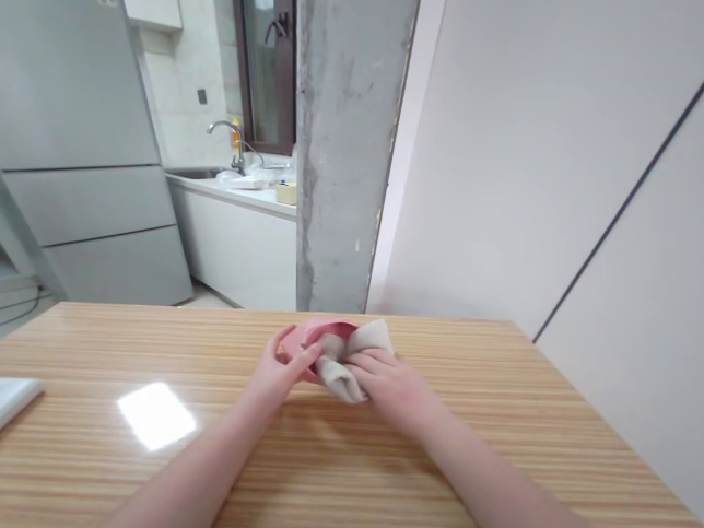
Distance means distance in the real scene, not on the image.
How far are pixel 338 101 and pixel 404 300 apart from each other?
578 mm

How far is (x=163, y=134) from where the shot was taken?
88.29 inches

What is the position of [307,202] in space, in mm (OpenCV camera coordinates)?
(-113, -198, 845)

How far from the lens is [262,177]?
1.377 metres

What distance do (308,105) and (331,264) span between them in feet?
1.508

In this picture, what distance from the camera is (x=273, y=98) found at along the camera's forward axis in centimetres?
191.8

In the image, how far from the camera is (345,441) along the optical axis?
0.360 metres

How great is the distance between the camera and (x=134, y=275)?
1488 mm

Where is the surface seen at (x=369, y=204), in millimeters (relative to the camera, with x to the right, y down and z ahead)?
(32, -159, 720)

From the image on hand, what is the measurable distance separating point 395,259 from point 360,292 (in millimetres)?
149

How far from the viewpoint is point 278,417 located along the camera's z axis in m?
0.376

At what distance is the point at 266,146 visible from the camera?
200.1 centimetres

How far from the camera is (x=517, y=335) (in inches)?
24.18

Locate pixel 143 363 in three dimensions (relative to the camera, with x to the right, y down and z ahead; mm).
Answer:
(-309, 194, 457)

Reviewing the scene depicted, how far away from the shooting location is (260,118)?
2.002 meters
